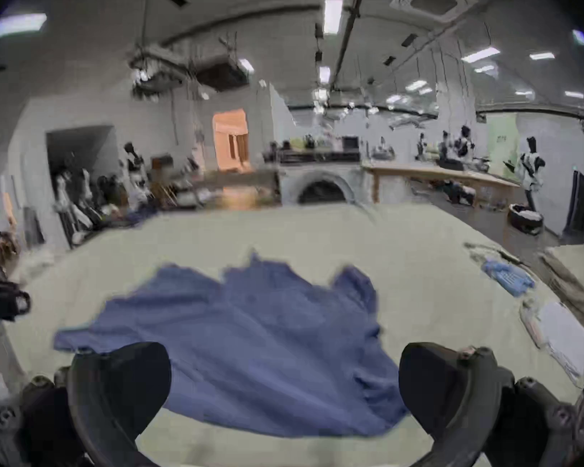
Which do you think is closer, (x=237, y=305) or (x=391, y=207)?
(x=237, y=305)

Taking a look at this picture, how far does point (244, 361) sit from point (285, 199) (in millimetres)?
1307

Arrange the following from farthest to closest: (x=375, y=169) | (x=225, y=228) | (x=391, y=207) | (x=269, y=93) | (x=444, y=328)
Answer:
1. (x=269, y=93)
2. (x=375, y=169)
3. (x=391, y=207)
4. (x=225, y=228)
5. (x=444, y=328)

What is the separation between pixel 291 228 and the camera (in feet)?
2.52

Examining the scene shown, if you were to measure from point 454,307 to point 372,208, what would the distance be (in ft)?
2.19

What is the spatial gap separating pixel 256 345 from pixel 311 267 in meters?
0.26

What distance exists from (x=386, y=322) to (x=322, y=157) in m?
1.23

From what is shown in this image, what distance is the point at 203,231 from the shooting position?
805 mm

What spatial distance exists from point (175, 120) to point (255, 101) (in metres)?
2.53

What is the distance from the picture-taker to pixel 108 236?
84.7 cm

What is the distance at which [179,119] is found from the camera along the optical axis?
16.339 feet

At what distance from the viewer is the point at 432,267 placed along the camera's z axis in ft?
1.48

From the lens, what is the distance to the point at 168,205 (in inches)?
162.64

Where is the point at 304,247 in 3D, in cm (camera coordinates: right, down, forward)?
(3.6, 4.2, 60.4)

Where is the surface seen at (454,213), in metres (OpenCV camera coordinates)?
(2.676, -0.360, 2.688)

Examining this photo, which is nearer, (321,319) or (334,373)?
(334,373)

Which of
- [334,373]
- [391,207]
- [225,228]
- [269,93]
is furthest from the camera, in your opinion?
[269,93]

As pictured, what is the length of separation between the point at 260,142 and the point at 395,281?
633.1 centimetres

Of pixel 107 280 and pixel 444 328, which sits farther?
pixel 107 280

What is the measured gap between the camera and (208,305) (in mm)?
369

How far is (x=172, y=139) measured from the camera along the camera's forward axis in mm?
5223

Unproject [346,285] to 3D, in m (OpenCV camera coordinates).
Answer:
(0.110, 0.104, 0.394)

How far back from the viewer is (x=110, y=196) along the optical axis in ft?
10.64
